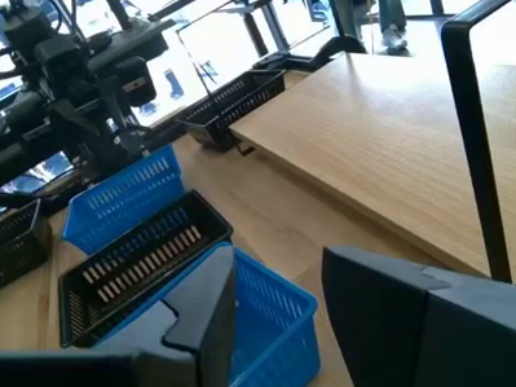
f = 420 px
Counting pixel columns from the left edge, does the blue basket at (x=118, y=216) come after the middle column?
No.
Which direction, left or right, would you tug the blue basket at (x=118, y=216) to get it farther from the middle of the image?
Left.
